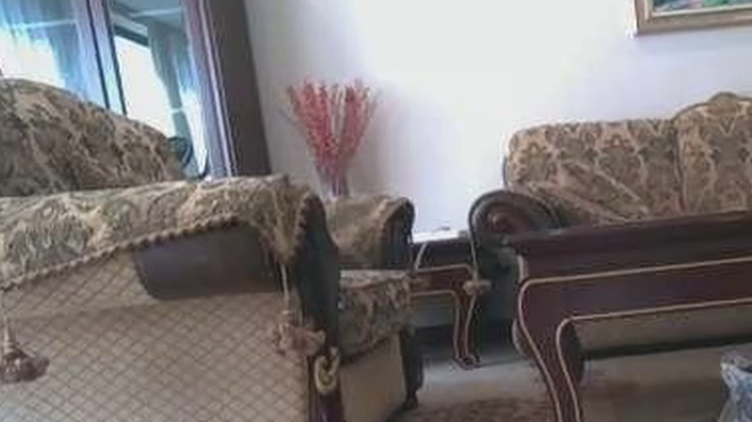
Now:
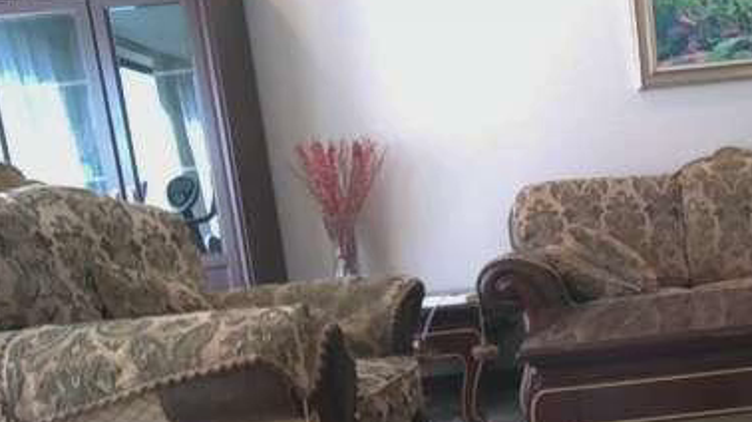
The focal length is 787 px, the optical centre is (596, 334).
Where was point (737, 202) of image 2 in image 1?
[733, 144]
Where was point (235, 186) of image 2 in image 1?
[225, 125]
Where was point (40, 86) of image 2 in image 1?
[28, 27]
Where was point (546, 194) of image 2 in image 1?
[540, 137]
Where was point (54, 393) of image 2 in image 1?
[24, 253]
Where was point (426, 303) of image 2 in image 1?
[417, 237]
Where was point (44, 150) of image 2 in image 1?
hidden
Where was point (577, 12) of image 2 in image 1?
out of view
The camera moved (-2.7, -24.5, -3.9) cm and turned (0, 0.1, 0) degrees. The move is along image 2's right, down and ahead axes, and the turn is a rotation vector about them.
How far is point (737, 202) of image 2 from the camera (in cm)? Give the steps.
Match in image 1: (733, 144)
Lens distortion: small
Without the rotation = (733, 144) rotated by (0, -0.1, 0) degrees = (732, 144)
Disparity in y = 144 - 202 = -58 px
Pixels from centre = 144 - 334 = -190 px
Depth = (focal length * move down - pixels from centre * move ahead) / disparity = (787 * (-24.5) - (-190) * (-3.9)) / (-58) = (-19281.5 - 741) / (-58) = -20022.5 / (-58) = 345.2 cm
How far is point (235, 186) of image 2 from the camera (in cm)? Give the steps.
Match in image 1: (225, 125)
Lens distortion: small
Without the rotation = (225, 125) rotated by (0, -0.1, 0) degrees = (223, 125)
Disparity in y = 125 - 186 = -61 px
Pixels from centre = 125 - 334 = -209 px
Depth = (focal length * move down - pixels from centre * move ahead) / disparity = (787 * (-24.5) - (-209) * (-3.9)) / (-61) = (-19281.5 - 815.1) / (-61) = -20096.6 / (-61) = 329.5 cm
